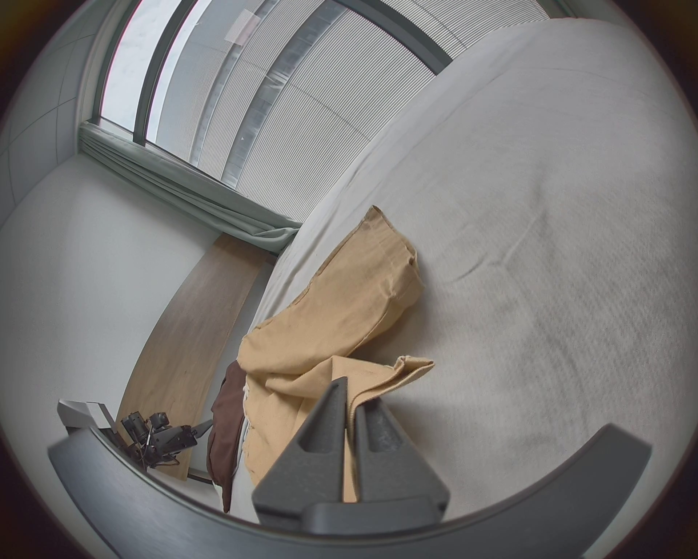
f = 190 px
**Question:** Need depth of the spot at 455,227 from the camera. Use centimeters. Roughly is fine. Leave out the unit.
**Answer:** 14

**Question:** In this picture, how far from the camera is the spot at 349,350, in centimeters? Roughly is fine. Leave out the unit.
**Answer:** 13

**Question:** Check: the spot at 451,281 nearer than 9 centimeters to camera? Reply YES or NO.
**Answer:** NO

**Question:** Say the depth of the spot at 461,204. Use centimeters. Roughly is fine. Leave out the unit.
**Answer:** 15

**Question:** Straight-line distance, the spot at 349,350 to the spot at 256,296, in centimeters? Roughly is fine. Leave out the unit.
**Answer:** 118

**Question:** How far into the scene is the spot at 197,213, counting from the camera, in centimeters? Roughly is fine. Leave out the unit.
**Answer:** 102

